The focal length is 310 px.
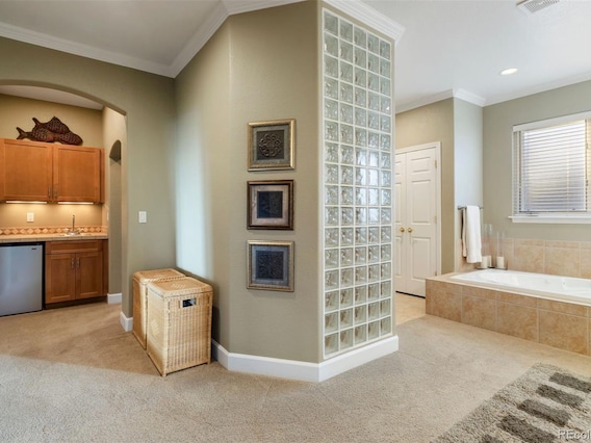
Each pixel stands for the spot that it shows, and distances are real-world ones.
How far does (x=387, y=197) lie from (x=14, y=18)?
3.33 meters

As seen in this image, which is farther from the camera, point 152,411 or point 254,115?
point 254,115

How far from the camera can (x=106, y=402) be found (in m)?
1.93

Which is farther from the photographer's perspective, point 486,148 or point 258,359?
point 486,148

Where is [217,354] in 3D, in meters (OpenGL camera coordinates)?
(-0.62, -1.06, -2.47)

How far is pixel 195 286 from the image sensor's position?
2449mm

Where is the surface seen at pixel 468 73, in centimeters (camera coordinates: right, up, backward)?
(195, 167, -351)

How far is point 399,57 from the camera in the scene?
3175 millimetres

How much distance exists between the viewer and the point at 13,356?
256cm

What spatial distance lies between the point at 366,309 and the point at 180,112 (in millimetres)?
2638

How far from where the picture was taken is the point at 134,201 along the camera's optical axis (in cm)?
312

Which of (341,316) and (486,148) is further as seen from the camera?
(486,148)

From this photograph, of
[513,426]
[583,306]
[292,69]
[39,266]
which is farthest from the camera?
[39,266]

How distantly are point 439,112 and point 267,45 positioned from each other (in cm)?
283

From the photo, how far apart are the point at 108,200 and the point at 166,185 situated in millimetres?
1396

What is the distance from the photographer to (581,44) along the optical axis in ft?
9.58

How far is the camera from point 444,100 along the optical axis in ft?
13.4

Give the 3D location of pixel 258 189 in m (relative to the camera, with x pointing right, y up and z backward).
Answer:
(-0.27, 0.23, -2.28)

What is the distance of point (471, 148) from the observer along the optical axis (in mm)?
4243

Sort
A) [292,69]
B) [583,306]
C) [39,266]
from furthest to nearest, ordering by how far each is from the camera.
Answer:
[39,266], [583,306], [292,69]

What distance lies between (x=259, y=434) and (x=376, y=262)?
148cm

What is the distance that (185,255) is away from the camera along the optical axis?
10.1 feet

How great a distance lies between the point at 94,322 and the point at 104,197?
195 centimetres
